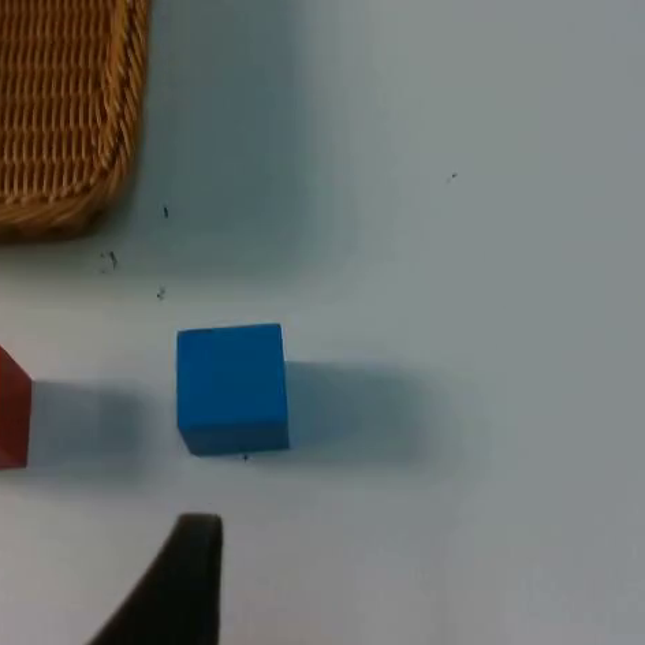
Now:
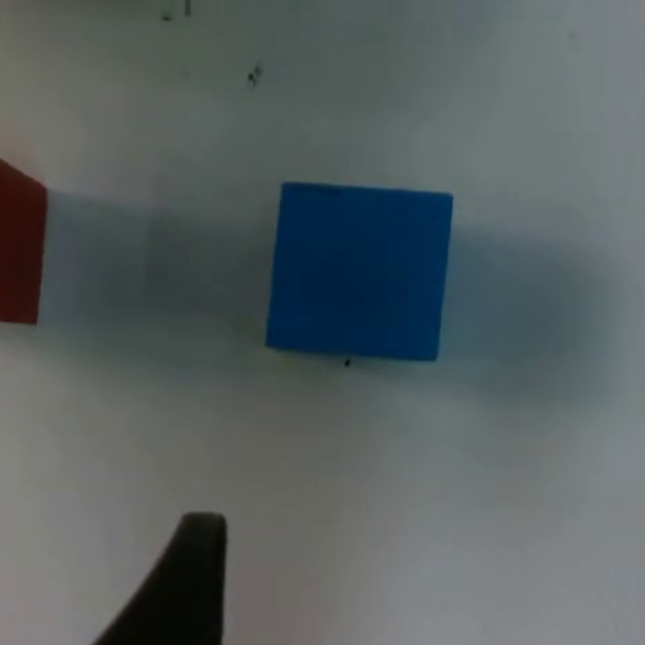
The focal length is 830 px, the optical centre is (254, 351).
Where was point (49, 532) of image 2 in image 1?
[42, 617]
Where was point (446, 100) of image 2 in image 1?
[282, 291]
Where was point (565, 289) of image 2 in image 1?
[379, 390]
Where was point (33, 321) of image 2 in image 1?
[24, 466]
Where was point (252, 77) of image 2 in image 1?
[159, 295]
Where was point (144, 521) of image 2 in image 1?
[112, 597]
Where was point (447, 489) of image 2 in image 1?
[327, 535]
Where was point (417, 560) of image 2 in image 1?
[315, 591]
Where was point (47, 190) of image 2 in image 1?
[31, 380]
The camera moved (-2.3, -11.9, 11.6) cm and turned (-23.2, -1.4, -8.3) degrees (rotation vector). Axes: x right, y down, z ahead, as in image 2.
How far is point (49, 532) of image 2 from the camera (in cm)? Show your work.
Same point in image 1: (42, 617)
Lens distortion: small
Without the rotation = (42, 617) rotated by (23.2, 1.4, 8.3) degrees = (60, 242)
Shift in y = 242 - 532 = -290 px
Pixels from centre = 242 - 351 = -109 px
Depth = (focal length · move down - pixels from centre · move ahead) / shift = (830 · (-11.9) - (-109) · 11.6) / (-290) = (-9877 - (-1264.4)) / (-290) = -8612.6 / (-290) = 29.7 cm
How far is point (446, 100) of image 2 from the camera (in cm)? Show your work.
Same point in image 1: (282, 291)
Lens distortion: small
Without the rotation = (282, 291) rotated by (23.2, 1.4, 8.3) degrees = (343, -70)
Shift in y = -70 - 100 = -170 px
Pixels from centre = -70 - 351 = -421 px
Depth = (focal length · move down - pixels from centre · move ahead) / shift = (830 · (-11.9) - (-421) · 11.6) / (-170) = (-9877 - (-4883.6)) / (-170) = -4993.4 / (-170) = 29.4 cm
